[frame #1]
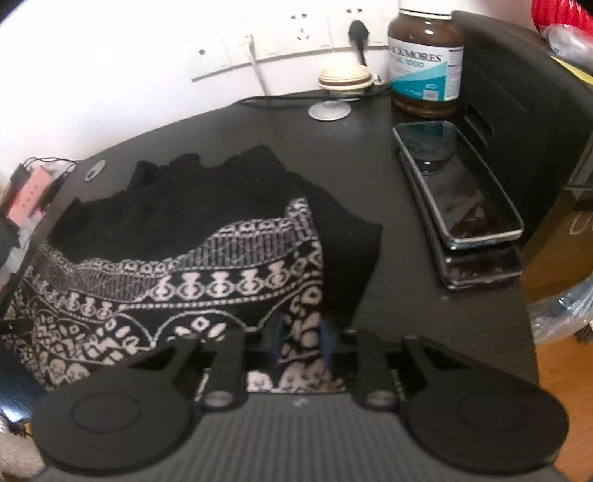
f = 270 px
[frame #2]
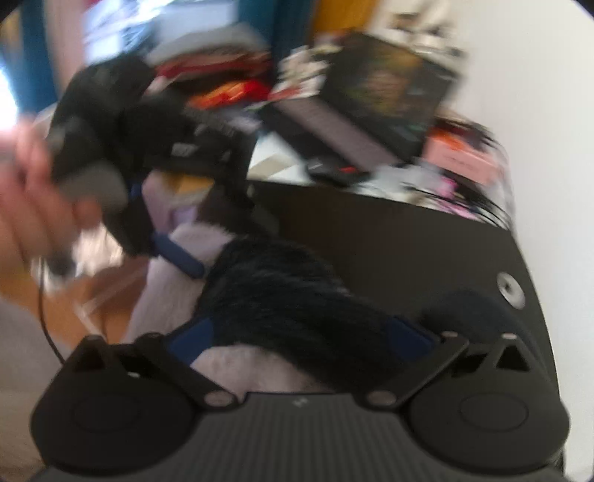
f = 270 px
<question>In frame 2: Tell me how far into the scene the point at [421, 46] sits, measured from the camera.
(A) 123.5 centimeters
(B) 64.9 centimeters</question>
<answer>B</answer>
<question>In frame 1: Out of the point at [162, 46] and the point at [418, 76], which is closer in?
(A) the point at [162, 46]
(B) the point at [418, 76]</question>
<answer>B</answer>
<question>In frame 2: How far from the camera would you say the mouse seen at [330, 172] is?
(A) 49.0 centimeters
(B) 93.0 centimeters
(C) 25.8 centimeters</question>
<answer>A</answer>
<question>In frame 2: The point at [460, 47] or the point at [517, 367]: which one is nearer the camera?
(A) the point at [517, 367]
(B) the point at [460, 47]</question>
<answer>A</answer>
